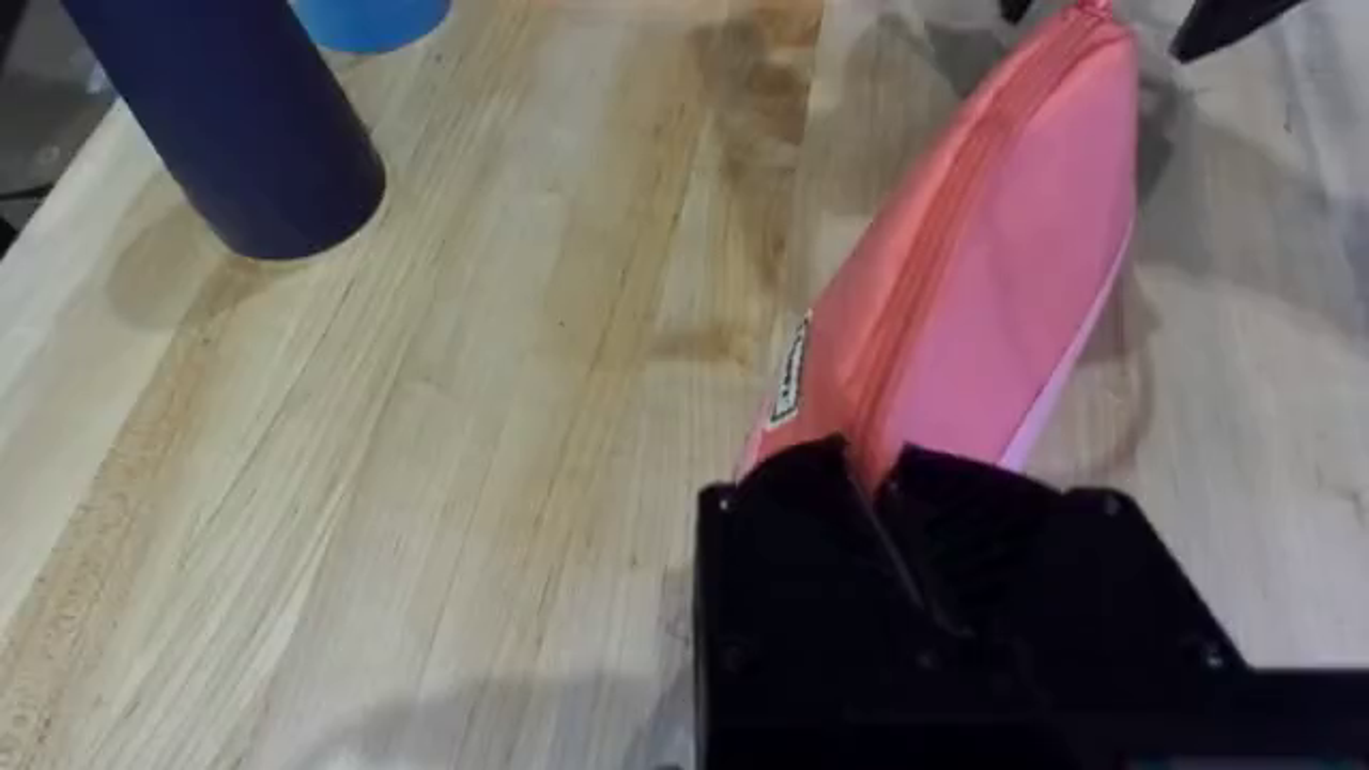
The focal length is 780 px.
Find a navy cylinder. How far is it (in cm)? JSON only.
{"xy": [217, 71], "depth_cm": 25.5}
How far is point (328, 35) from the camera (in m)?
0.37
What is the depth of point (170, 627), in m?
0.25
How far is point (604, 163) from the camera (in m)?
0.34
